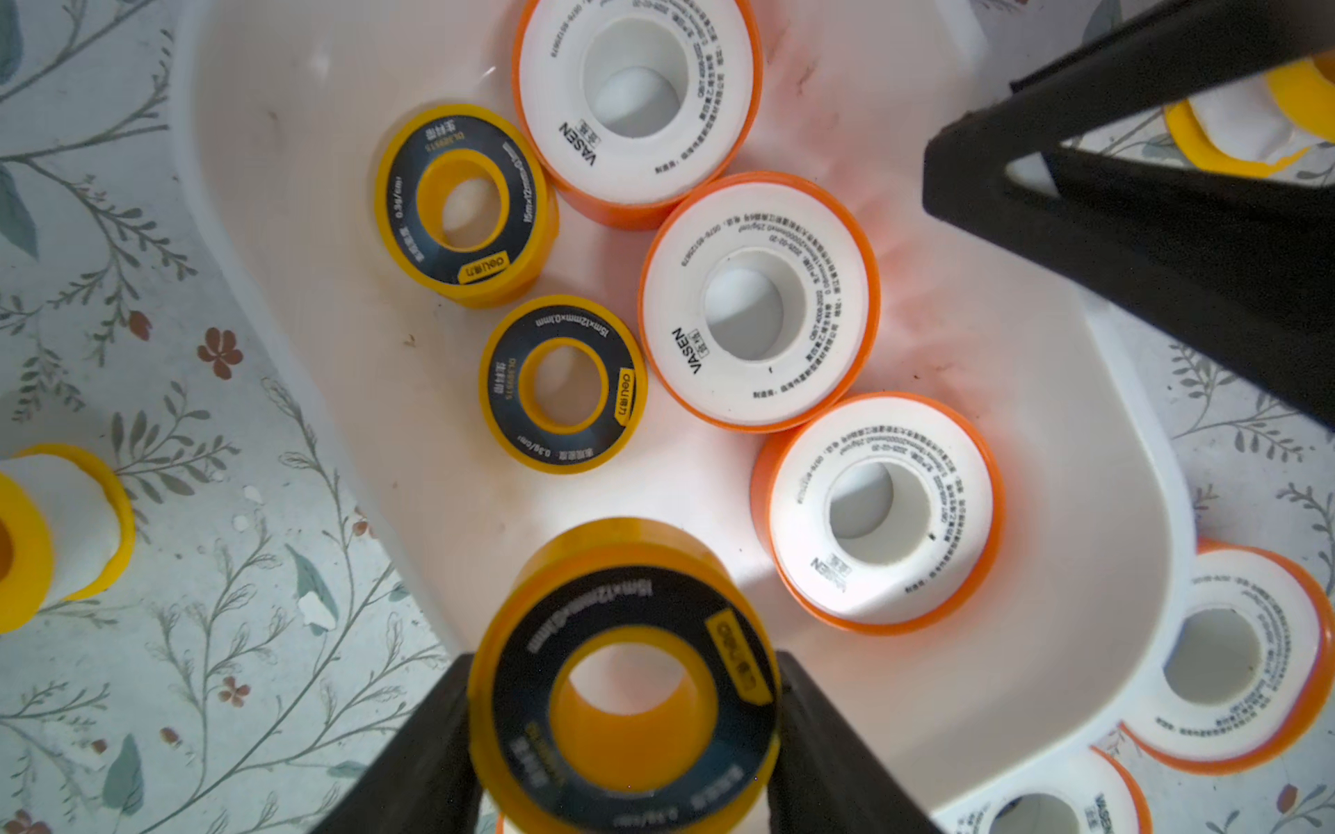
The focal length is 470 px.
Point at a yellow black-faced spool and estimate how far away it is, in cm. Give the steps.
Position in the image: (577, 769)
Edges: (471, 676), (777, 676)
Size in pixels = 777 - 471 = 306 px
Physical size: about 4.8 cm
Distance from the camera = focal length * physical size / size in pixels = 470 * 4.8 / 306 = 7.4 cm
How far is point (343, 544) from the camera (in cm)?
18.3
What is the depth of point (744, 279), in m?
0.163
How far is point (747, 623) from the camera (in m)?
0.074
